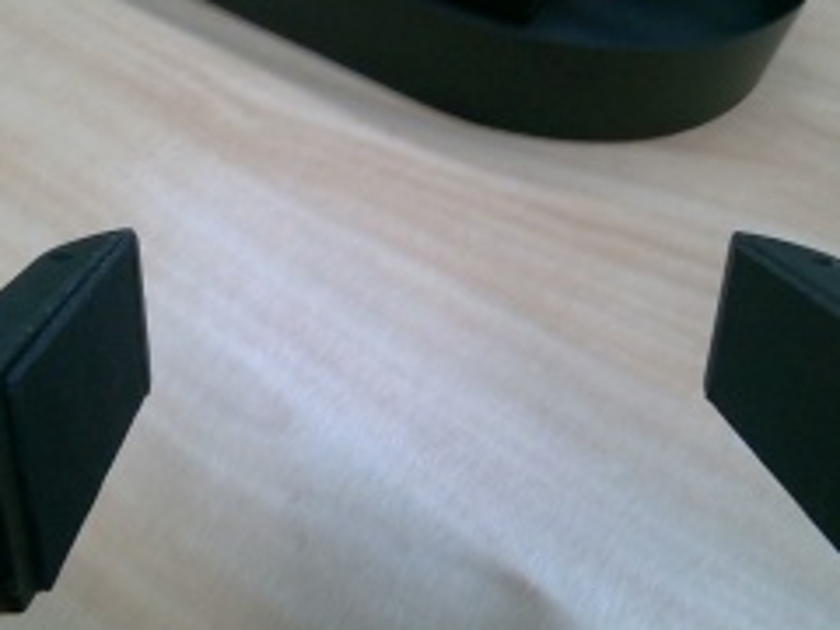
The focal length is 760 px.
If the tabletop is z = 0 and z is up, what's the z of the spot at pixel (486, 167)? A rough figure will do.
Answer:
0 inches.
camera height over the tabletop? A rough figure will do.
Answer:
5 inches.
